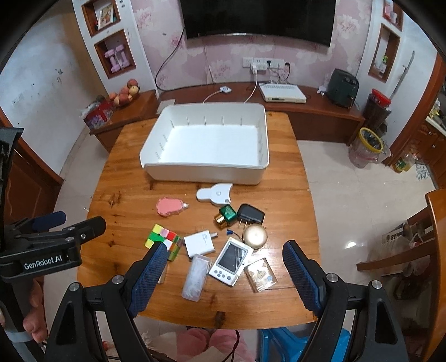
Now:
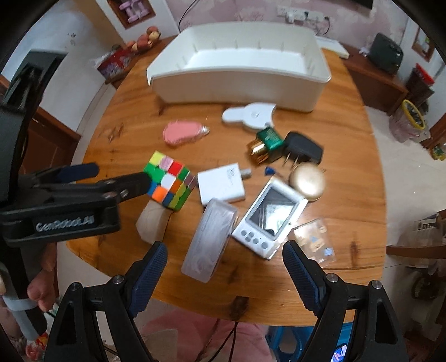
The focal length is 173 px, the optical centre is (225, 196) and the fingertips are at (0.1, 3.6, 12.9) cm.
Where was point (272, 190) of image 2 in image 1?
[231, 245]
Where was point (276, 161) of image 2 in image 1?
[233, 225]
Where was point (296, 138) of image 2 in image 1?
[246, 208]
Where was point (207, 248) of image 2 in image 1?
[195, 282]
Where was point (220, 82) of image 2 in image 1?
[194, 171]
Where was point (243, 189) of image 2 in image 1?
[213, 246]
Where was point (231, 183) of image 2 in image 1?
[205, 243]
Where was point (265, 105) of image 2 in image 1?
[225, 185]
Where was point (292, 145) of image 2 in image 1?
[242, 215]
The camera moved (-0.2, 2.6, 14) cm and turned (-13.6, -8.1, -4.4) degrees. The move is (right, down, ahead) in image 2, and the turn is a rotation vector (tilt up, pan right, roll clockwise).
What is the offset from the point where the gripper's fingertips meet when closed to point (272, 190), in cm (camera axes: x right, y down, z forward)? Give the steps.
Same point in image 1: (231, 245)
Lens distortion: too large to triangulate
Depth: about 20.1 cm
Right of the camera = (x - centre x) * depth / focal length = (272 - 225) * 20.1 / 173 = 5.5 cm
Down from the camera = (y - centre y) * depth / focal length = (190 - 196) * 20.1 / 173 = -0.7 cm
Offset = (right, down, depth) - fingertips = (5.5, -0.7, 20.1) - (0.1, 3.6, 12.9) = (5.4, -4.3, 7.2) cm
Between the fingers? no
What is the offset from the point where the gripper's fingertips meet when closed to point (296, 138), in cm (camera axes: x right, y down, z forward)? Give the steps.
Same point in image 1: (246, 208)
Lens distortion: too large to triangulate
Depth: about 21.2 cm
Right of the camera: about 9.7 cm
Down from the camera: about -8.0 cm
Offset = (right, down, depth) - fingertips = (9.7, -8.0, 21.2) - (0.1, 3.6, 12.9) = (9.6, -11.6, 8.3) cm
Between the fingers? no
